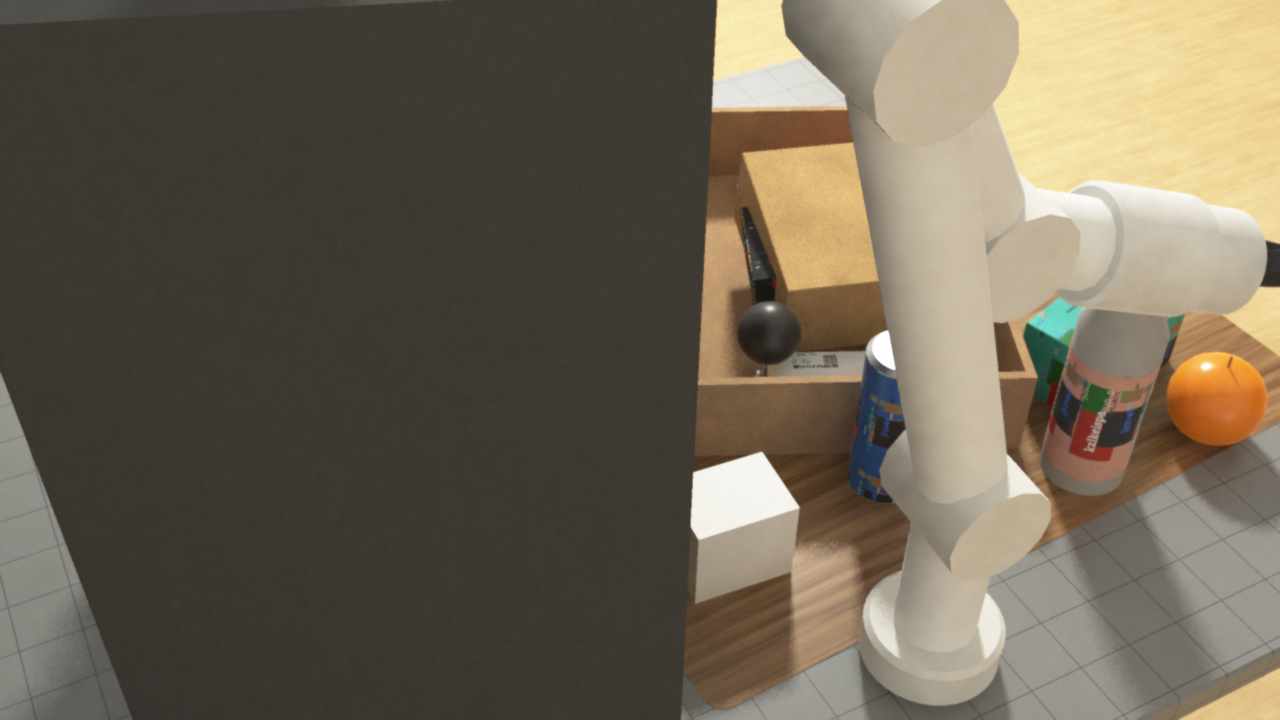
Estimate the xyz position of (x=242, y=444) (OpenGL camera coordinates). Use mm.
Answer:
(-179, -38, -659)

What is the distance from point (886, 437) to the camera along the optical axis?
3.436 feet

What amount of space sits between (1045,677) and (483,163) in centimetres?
60.1

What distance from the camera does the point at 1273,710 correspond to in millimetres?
1742

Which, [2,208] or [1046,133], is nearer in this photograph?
[2,208]

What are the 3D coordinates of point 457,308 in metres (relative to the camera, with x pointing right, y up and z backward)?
(-0.078, 0.022, -0.623)

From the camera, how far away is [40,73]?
526 millimetres

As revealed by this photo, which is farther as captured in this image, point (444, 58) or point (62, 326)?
point (62, 326)

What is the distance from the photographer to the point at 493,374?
0.651m

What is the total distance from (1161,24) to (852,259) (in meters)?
2.114

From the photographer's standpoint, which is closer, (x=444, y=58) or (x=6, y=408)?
(x=444, y=58)

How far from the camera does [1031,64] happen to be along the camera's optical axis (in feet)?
9.350

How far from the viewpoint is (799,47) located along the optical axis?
0.652 metres

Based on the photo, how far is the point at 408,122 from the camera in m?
0.559

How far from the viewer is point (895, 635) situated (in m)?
0.963

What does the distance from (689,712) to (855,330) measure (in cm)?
36.8

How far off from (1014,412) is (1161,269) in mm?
300

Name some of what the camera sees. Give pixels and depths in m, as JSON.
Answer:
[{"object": "bottle", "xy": [1102, 398], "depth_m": 1.042}, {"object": "box", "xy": [815, 240], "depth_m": 1.166}]
